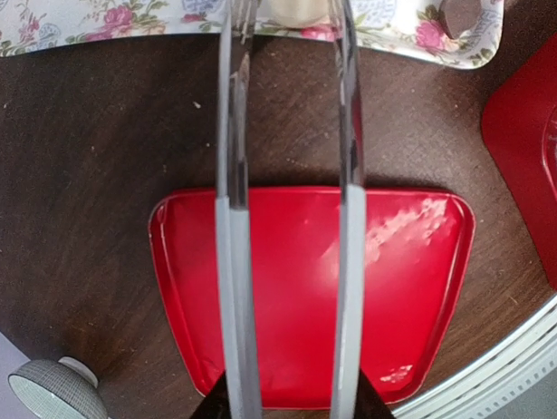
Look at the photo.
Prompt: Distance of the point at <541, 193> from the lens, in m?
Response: 0.110 m, roughly.

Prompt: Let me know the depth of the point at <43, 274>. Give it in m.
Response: Its depth is about 0.199 m.

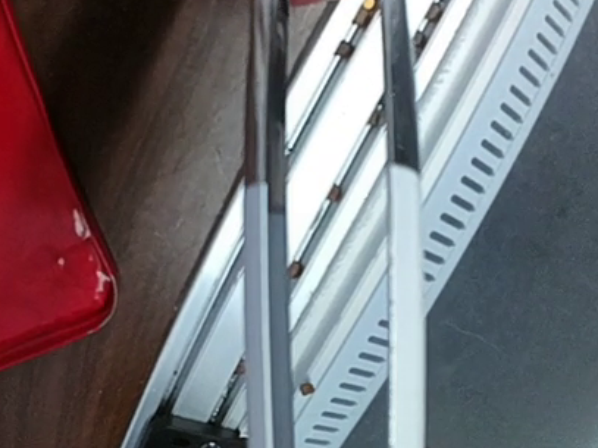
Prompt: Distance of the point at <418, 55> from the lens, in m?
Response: 0.218 m, roughly.

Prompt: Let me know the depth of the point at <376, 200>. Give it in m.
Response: Its depth is about 0.235 m.

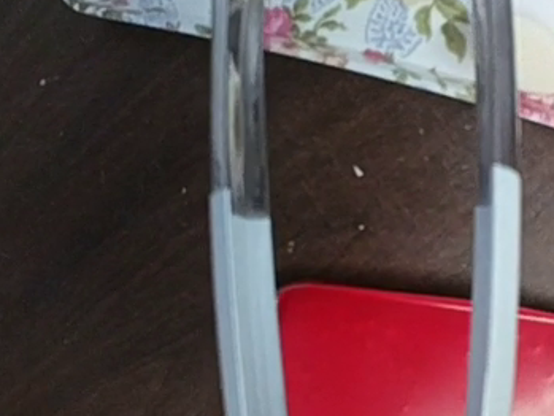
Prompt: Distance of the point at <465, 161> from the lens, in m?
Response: 0.194 m, roughly.

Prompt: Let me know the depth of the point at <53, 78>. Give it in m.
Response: Its depth is about 0.233 m.

